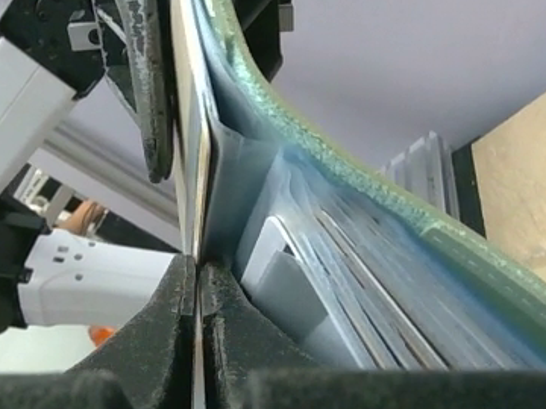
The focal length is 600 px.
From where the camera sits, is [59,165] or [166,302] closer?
[166,302]

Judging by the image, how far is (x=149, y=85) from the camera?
14.2 centimetres

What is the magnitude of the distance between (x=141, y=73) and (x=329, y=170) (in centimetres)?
6.9

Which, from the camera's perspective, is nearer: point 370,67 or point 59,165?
point 370,67

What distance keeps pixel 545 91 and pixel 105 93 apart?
47.6 cm

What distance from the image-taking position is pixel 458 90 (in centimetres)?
64.6

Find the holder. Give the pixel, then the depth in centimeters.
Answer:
(314, 153), 9.4 centimeters

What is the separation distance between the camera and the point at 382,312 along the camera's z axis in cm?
9.9

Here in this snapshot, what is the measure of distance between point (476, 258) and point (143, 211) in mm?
728

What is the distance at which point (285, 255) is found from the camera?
11.2 centimetres

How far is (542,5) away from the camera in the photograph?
571 mm

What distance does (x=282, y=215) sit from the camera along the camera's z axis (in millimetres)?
105

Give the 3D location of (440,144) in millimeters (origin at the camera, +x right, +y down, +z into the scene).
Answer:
(183, -66, 683)

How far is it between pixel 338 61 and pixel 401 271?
1.855ft

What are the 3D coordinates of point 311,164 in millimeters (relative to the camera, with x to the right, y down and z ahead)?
(6, -6, 95)

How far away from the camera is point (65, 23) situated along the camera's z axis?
0.274 m

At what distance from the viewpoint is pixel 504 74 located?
0.626 m

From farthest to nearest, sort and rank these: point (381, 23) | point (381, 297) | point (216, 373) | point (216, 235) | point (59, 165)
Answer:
point (59, 165), point (381, 23), point (216, 235), point (381, 297), point (216, 373)
